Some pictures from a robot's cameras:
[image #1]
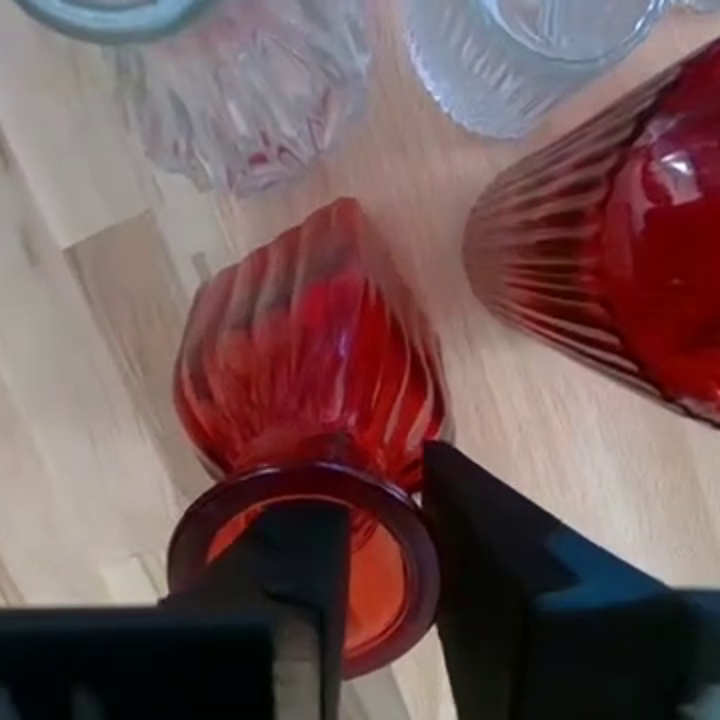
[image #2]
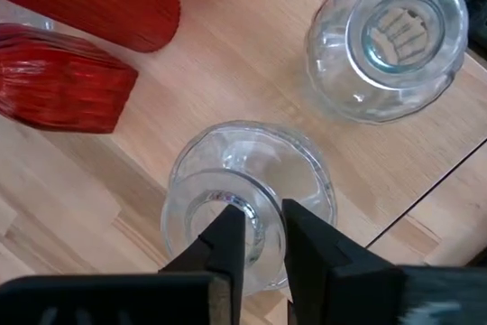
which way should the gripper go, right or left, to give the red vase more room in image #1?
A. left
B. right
A

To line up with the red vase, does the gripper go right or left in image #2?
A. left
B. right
A

